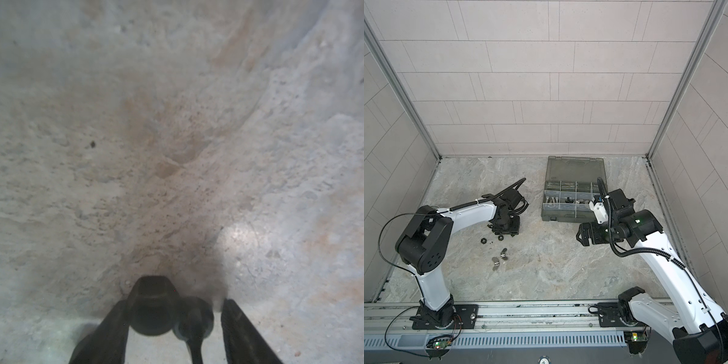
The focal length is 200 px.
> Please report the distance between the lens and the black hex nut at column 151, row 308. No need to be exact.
3 in.
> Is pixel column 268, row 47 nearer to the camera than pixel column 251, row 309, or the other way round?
Pixel column 268, row 47.
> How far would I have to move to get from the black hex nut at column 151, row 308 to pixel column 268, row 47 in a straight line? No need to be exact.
4 in.
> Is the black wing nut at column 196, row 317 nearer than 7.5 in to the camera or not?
Yes.
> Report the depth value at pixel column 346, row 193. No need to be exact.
3 in.
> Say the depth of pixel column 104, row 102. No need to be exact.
3 in.
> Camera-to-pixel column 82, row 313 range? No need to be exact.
4 in.
